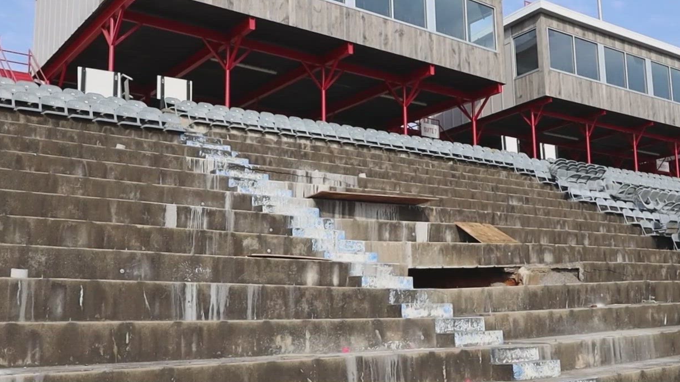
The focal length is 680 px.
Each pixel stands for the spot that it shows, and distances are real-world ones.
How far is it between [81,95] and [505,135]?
17772 mm

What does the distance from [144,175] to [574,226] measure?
6727 millimetres

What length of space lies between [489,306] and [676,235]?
18.5 feet

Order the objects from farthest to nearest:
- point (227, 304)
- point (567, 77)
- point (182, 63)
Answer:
point (567, 77)
point (182, 63)
point (227, 304)

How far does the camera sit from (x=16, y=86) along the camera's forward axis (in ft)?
31.7

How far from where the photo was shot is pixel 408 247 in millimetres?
7058

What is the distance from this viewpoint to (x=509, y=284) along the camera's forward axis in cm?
751

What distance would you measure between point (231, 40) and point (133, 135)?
21.6 ft

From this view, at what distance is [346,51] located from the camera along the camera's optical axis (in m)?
16.6

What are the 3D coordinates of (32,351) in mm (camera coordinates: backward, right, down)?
(-3729, -1628, 859)

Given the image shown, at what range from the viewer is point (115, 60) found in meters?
17.7

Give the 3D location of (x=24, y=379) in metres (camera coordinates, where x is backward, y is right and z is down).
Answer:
(-3.26, -1.46, 0.88)

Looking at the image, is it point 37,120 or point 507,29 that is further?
point 507,29

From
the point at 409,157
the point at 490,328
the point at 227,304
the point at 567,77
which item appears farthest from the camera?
the point at 567,77

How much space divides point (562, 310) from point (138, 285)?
4066mm

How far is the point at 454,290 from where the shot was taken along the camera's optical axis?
6.29m

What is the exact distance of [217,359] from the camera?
4199 millimetres

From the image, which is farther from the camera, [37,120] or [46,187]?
[37,120]

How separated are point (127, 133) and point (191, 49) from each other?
26.0ft

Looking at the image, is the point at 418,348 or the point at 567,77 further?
the point at 567,77

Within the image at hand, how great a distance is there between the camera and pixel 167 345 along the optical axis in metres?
4.09

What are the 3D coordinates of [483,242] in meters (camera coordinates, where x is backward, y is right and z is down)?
(-7.87, 1.69, 0.61)

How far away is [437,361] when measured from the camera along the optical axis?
465 cm
